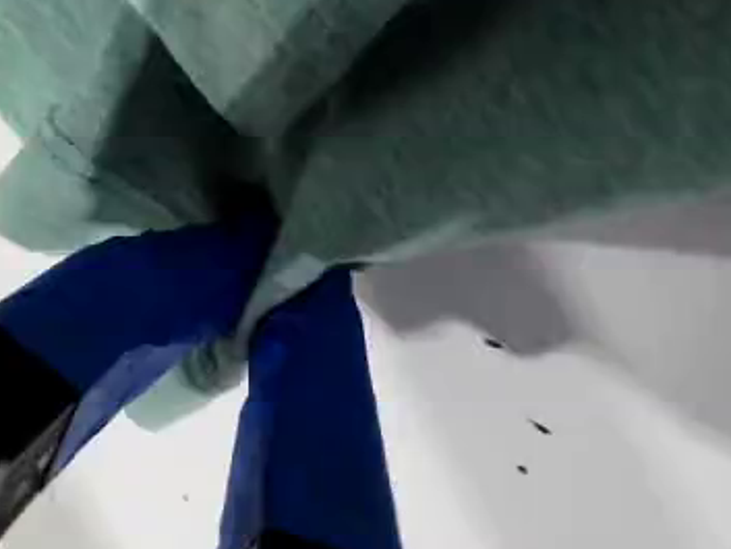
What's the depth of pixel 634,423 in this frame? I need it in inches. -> The range from the camera to pixel 634,423 is 6.3 inches.
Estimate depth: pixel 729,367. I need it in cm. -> Looking through the camera, pixel 729,367 is about 14.8 centimeters away.
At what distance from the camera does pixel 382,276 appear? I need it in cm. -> Pixel 382,276 lies at roughly 17.9 centimeters from the camera.
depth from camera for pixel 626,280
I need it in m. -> The camera sees pixel 626,280 at a depth of 0.151 meters.
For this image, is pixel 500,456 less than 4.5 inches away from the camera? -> No
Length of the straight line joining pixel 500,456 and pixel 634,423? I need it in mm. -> The estimated distance from pixel 634,423 to pixel 500,456 is 27 millimeters.
